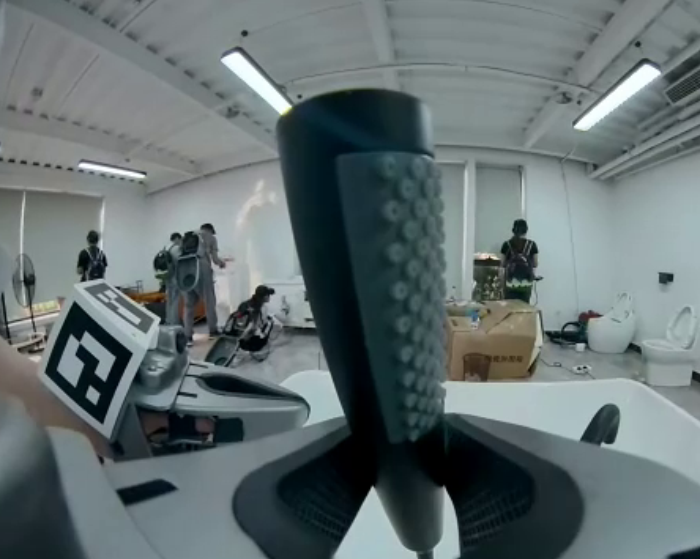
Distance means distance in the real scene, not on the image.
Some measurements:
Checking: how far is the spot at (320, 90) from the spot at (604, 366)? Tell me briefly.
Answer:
roughly 5.19m
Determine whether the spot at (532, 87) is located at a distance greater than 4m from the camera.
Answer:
no
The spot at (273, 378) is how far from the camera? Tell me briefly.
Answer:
Approximately 2.45m.
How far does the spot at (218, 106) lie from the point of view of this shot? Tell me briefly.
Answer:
About 2.60m from the camera.
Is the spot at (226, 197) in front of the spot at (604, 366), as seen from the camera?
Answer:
no
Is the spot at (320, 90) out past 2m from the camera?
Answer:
yes
